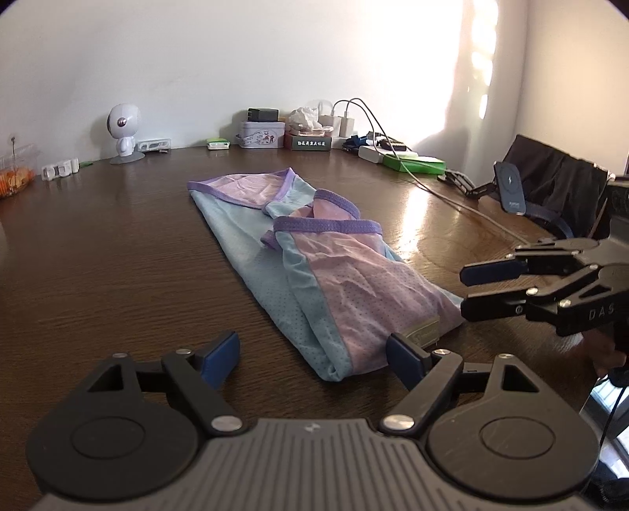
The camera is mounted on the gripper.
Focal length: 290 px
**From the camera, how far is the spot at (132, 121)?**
~470mm

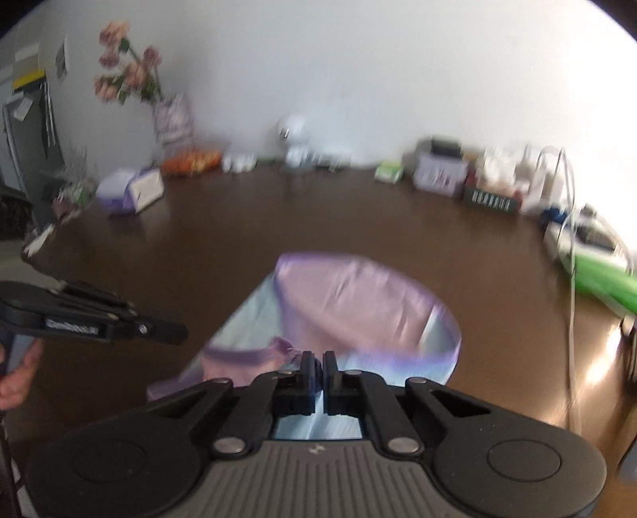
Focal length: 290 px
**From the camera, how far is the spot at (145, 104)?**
~957mm

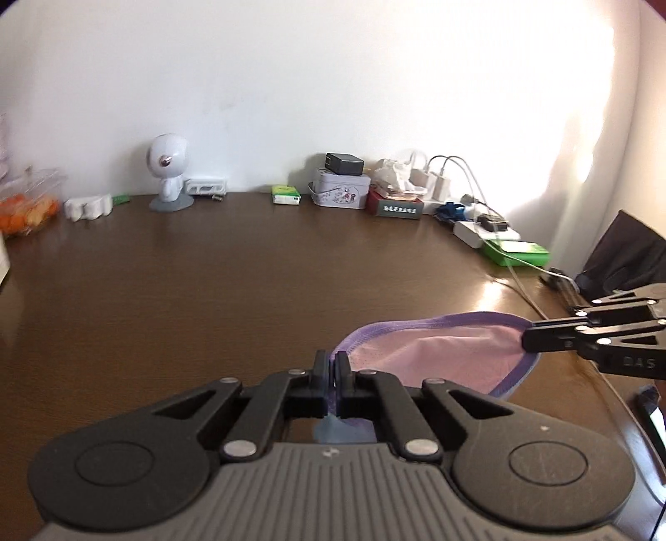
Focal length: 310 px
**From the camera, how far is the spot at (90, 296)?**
~273mm

